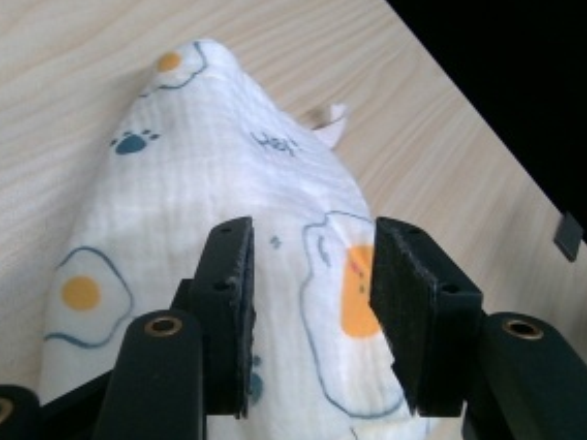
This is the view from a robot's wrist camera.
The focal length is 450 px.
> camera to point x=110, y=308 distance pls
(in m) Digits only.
0.122
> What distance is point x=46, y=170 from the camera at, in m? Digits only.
0.153
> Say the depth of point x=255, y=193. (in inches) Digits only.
5.8
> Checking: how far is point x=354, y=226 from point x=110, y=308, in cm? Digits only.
9.7
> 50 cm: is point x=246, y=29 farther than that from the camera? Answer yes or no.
No.
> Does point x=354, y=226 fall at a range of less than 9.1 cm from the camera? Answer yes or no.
No.
